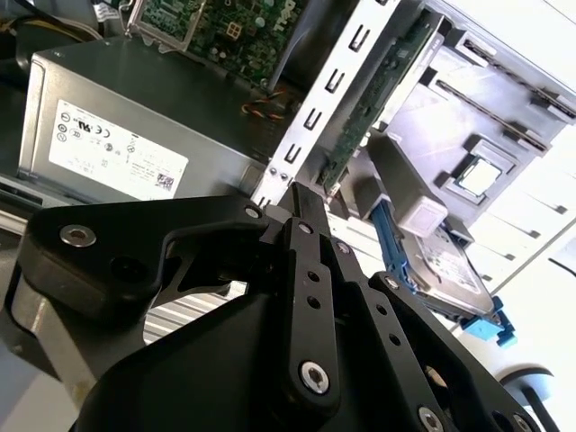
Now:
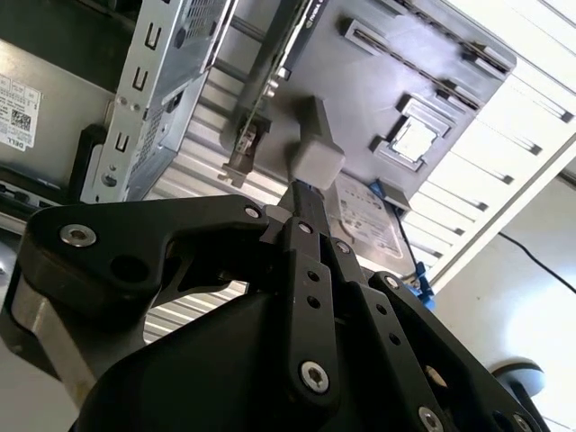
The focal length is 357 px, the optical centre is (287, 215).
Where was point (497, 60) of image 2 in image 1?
[568, 107]
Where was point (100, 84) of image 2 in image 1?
[242, 151]
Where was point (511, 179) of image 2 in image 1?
[565, 209]
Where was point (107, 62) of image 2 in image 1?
[231, 122]
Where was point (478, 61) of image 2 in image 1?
[550, 108]
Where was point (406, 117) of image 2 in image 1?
[474, 156]
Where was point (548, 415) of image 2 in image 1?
[558, 419]
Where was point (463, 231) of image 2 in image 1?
[513, 257]
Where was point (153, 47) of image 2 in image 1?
[310, 128]
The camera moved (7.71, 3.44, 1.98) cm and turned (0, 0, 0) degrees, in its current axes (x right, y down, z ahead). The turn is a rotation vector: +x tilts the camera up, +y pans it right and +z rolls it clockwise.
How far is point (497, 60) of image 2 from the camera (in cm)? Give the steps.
In image 1: (568, 107)
Lens distortion: small
Corrected for the turn = (568, 107) rotated by (0, 0, 0) degrees = (568, 107)
Disparity in x = 568 - 497 = 71 px
Pixels from centre = 568 - 287 = 281 px
Depth = (focal length · move right - pixels from centre · move ahead) / disparity = (357 · 7.71 - 281 · 1.98) / 71 = (2752.47 - 556.38) / 71 = 2196.09 / 71 = 30.9 cm
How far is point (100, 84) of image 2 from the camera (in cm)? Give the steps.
In image 1: (242, 151)
Lens distortion: small
Corrected for the turn = (242, 151) rotated by (0, 0, 0) degrees = (242, 151)
Disparity in x = 242 - 100 = 142 px
Pixels from centre = 242 - 287 = -45 px
Depth = (focal length · move right - pixels from centre · move ahead) / disparity = (357 · 7.71 - (-45) · 1.98) / 142 = (2752.47 - (-89.1)) / 142 = 2841.57 / 142 = 20.0 cm
